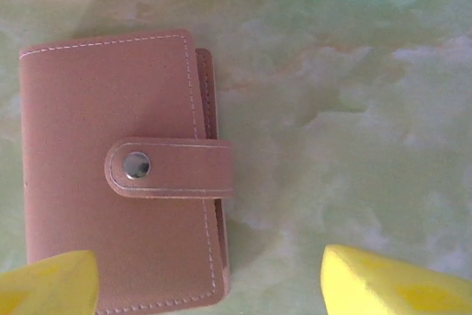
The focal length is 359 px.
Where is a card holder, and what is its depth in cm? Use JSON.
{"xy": [119, 180], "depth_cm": 12.7}
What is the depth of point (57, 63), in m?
0.140
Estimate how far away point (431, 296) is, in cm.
7.0
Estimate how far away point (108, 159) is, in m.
0.129
